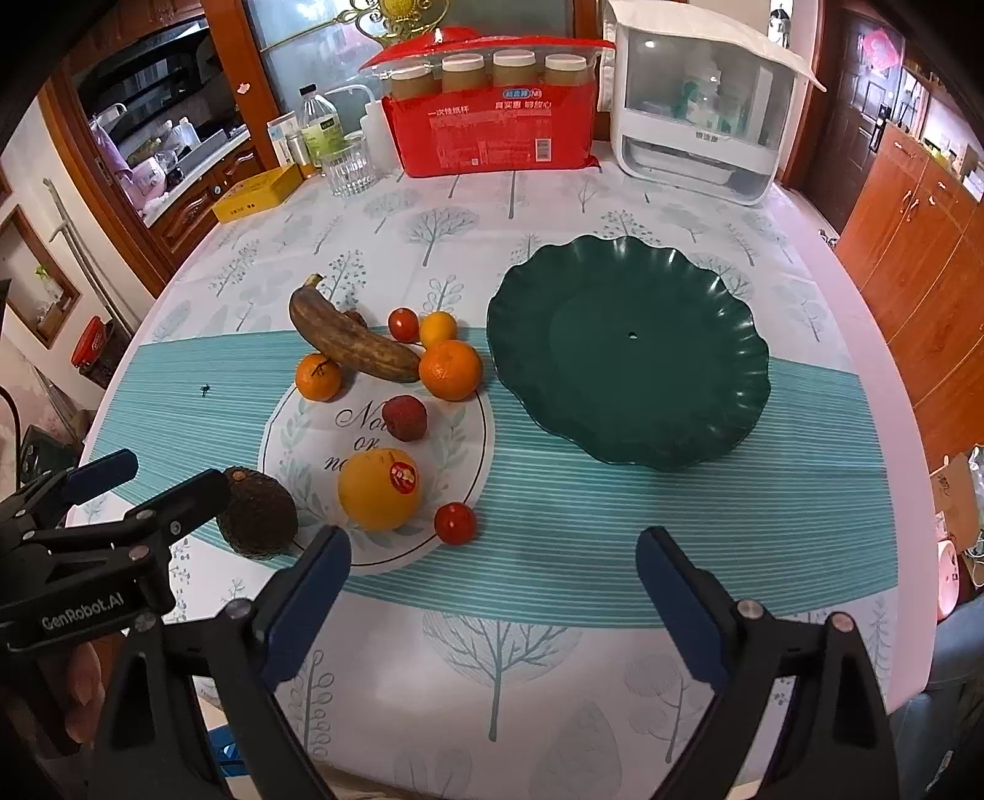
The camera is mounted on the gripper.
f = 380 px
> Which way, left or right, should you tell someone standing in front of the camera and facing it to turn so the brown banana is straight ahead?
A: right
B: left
A
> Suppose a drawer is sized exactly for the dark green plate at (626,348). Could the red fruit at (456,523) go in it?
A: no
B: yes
B
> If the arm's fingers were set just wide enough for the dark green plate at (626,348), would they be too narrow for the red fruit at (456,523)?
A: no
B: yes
A
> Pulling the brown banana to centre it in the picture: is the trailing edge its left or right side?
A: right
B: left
B
